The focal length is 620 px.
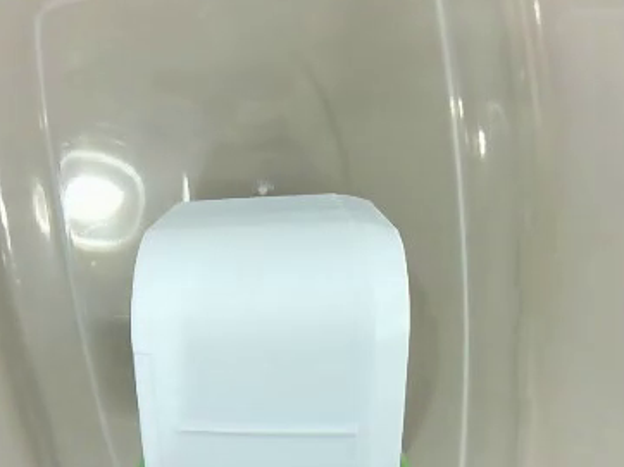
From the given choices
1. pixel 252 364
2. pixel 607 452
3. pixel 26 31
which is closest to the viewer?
pixel 252 364

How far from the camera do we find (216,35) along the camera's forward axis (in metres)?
0.162

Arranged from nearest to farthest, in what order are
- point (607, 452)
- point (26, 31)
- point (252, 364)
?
point (252, 364)
point (26, 31)
point (607, 452)

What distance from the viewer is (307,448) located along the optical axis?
98mm

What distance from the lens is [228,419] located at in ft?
0.318

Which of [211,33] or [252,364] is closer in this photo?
[252,364]

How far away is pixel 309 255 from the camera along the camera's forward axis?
0.098m

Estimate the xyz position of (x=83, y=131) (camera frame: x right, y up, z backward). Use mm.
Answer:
(-62, 28, -162)

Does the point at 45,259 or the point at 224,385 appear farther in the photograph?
the point at 45,259

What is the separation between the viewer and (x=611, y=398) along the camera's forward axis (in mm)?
187

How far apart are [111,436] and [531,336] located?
0.457 feet

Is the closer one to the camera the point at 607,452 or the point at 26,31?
the point at 26,31

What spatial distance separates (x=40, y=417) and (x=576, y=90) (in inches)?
7.50

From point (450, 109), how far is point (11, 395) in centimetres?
15.9

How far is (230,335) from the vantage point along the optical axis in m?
0.095

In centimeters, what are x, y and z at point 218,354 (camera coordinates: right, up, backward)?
(-1.5, -1.9, -9.6)

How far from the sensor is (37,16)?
15.3 centimetres

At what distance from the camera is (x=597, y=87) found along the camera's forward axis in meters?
0.165

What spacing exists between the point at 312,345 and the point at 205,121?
0.294 ft

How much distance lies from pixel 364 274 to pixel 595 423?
0.140 meters

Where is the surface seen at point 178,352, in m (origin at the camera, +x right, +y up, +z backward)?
(-0.021, -0.019, -0.095)

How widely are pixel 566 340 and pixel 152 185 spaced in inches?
5.42

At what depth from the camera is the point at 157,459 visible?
0.320 ft
